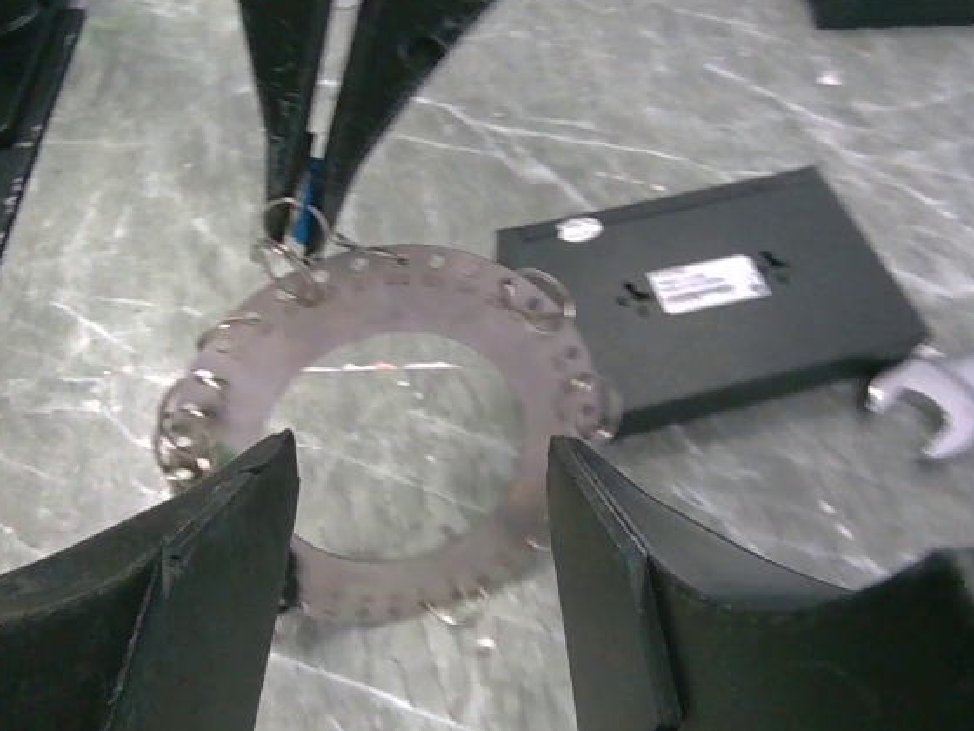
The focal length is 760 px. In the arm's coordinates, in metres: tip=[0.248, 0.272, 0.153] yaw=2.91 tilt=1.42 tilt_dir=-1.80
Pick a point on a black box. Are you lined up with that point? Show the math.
Black box: at (743, 303)
Where the gripper would land, going straight down: (435, 622)
Gap right in the picture ≈ 0.127 m
Gap up in the picture ≈ 0.124 m
Picture right, in the arm's axes = (cos(yaw), sin(yaw)) = (cos(2.91), sin(2.91)) = (-0.973, 0.230)
Picture up, in the arm's axes = (-sin(yaw), cos(yaw)) = (-0.230, -0.973)
Move = gap right × picture right + gap up × picture up = 0.127 × (-0.973, 0.230) + 0.124 × (-0.230, -0.973) = (-0.152, -0.091) m
New position = tip + move = (0.248, 0.272) + (-0.152, -0.091) = (0.096, 0.181) m
Distance to move = √((-0.152)² + (-0.091)²) = 0.177 m
Lined up (within 0.02 m)? 0.177 ≥ 0.02, so no
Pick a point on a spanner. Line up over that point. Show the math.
Spanner: at (957, 383)
Where the gripper would land, going straight down: (435, 622)
Gap right in the picture ≈ 0.218 m
Gap up in the picture ≈ 0.096 m
Picture right, in the arm's axes = (cos(yaw), sin(yaw)) = (cos(2.91), sin(2.91)) = (-0.973, 0.230)
Picture up, in the arm's axes = (-sin(yaw), cos(yaw)) = (-0.230, -0.973)
Move = gap right × picture right + gap up × picture up = 0.218 × (-0.973, 0.230) + 0.096 × (-0.230, -0.973) = (-0.234, -0.043) m
New position = tip + move = (0.248, 0.272) + (-0.234, -0.043) = (0.014, 0.229) m
Distance to move = √((-0.234)² + (-0.043)²) = 0.238 m
Lined up already (within 0.02 m)? 0.238 ≥ 0.02, so no
